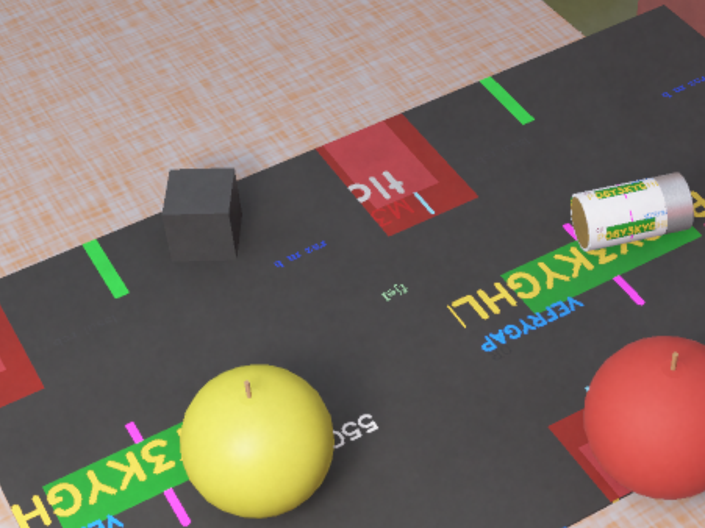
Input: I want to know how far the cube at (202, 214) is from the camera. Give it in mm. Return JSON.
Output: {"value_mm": 824}
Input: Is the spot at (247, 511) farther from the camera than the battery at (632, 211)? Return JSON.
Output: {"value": false}
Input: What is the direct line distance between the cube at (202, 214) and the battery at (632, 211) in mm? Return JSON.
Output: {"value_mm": 237}
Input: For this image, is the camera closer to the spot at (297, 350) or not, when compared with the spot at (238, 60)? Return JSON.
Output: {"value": true}
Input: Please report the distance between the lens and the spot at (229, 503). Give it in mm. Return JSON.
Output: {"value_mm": 693}
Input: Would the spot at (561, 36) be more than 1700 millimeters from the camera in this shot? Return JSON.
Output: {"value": false}
